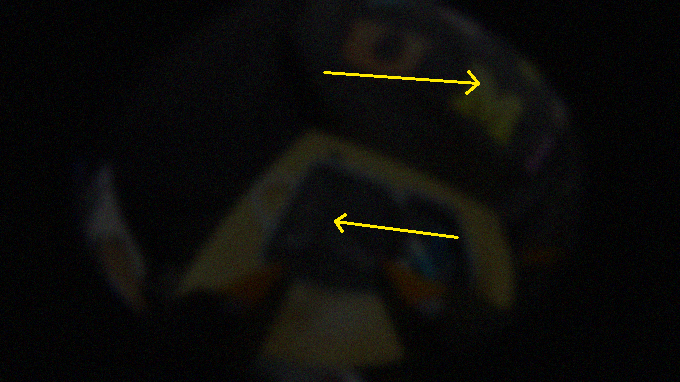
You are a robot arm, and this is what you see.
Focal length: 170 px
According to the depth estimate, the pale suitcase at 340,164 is 0.376 metres from the camera.
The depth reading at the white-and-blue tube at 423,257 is 0.314 metres.
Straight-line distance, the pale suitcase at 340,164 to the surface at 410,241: 0.253 metres.
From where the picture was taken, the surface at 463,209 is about 0.552 metres away.
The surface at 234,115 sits 0.464 metres from the camera.
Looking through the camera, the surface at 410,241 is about 0.338 metres away.
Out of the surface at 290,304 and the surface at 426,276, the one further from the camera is the surface at 426,276.
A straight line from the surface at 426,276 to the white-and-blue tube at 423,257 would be 0.051 metres long.
